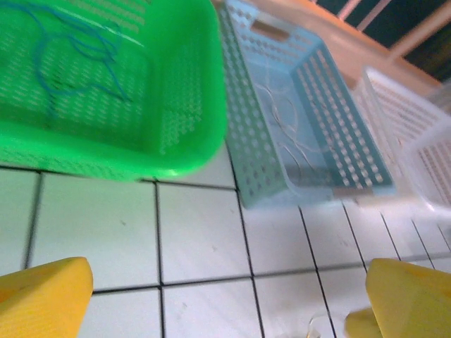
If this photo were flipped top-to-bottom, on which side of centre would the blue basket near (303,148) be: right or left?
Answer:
right
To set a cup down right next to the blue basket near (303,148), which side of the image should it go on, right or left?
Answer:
right
